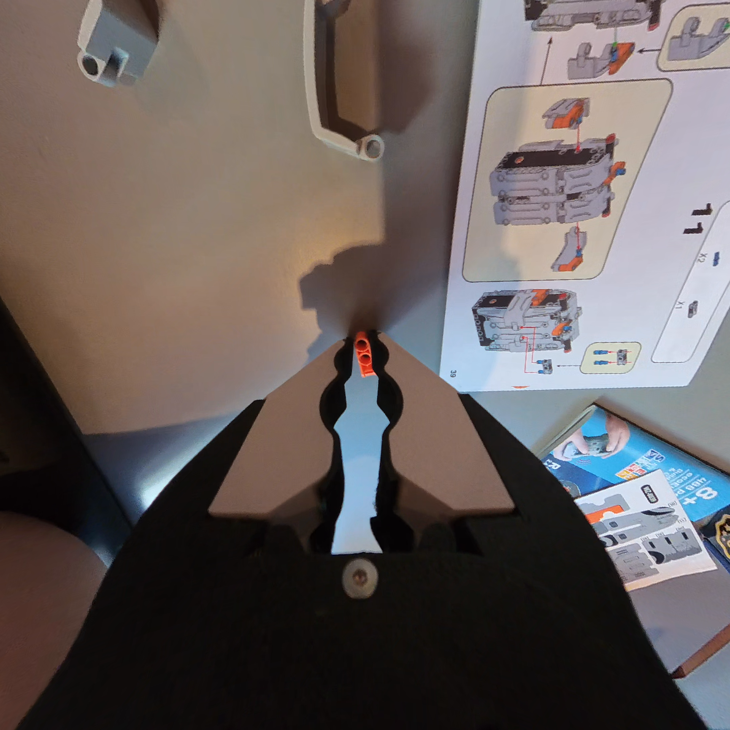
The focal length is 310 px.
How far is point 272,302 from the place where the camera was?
0.483ft

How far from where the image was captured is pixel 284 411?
0.297ft

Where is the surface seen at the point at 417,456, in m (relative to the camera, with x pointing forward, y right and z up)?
(0.076, 0.013, -0.023)

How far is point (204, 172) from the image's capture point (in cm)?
12.2

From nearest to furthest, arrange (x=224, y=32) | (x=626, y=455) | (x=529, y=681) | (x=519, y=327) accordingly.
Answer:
(x=529, y=681), (x=224, y=32), (x=519, y=327), (x=626, y=455)

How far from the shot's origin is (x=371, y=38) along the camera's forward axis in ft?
0.33

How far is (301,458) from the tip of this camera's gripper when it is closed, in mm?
87

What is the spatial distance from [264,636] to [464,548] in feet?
0.12

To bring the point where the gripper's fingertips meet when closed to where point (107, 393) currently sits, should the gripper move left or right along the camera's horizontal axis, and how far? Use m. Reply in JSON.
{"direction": "left", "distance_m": 0.147}

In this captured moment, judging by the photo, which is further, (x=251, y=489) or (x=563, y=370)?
(x=563, y=370)

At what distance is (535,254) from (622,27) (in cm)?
6.7

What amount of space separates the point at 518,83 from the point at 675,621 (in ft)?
1.42

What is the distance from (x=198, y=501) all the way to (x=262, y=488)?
1.3 cm

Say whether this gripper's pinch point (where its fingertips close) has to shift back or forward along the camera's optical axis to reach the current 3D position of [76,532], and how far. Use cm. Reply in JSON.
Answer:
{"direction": "forward", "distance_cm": 5.7}

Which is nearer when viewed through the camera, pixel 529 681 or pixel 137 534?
pixel 529 681

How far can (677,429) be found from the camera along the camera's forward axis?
17.4cm

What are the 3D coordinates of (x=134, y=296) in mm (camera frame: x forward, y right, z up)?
(148, -112, 33)

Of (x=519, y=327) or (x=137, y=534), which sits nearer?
(x=137, y=534)

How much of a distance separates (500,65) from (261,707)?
162 mm

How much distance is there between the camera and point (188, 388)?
0.17m

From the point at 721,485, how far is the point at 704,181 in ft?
0.59

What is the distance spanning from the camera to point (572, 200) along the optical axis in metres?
0.12

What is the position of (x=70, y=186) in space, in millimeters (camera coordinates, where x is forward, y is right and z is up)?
(126, -121, 73)

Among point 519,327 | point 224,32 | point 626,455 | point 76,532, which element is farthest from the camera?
point 76,532

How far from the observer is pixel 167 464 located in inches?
8.02

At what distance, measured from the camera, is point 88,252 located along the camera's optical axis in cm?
13.9

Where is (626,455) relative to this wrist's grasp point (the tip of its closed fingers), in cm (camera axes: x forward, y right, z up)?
(2.4, 15.2, -6.5)
